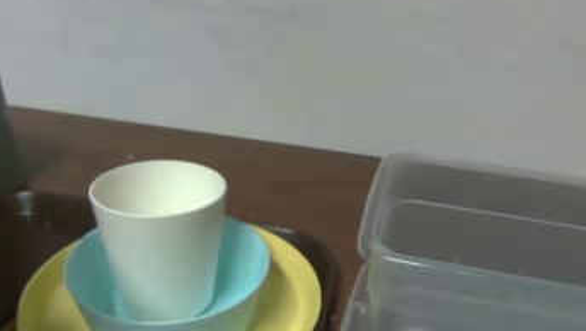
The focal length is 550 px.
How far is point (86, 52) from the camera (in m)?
0.609
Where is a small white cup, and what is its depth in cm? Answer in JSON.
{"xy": [159, 197], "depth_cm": 34.4}
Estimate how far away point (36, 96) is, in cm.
64.4
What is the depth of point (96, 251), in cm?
33.3
